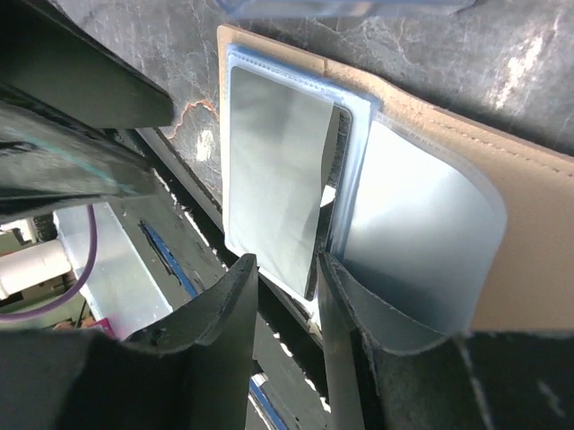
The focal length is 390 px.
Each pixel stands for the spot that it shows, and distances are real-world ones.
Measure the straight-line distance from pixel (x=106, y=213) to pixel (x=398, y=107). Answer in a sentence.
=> Going straight from pixel (x=106, y=213) to pixel (x=398, y=107) covers 385 millimetres.
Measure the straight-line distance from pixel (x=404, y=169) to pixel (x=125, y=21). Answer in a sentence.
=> Going straight from pixel (x=404, y=169) to pixel (x=125, y=21) covers 224 millimetres.
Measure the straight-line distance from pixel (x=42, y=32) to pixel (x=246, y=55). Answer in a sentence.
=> Going straight from pixel (x=42, y=32) to pixel (x=246, y=55) covers 70 millimetres.
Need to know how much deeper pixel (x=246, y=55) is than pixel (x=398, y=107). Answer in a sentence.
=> Relative to pixel (x=398, y=107), pixel (x=246, y=55) is further back by 38 millimetres.
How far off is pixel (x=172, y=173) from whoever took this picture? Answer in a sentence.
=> Measured from the camera, pixel (x=172, y=173) is 263 millimetres away.
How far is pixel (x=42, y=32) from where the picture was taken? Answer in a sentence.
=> The depth of pixel (x=42, y=32) is 133 millimetres.
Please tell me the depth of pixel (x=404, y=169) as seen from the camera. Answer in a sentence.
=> The camera is separated from pixel (x=404, y=169) by 108 millimetres.
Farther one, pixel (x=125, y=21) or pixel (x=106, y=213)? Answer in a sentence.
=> Measured from the camera, the farther of pixel (x=125, y=21) and pixel (x=106, y=213) is pixel (x=106, y=213).
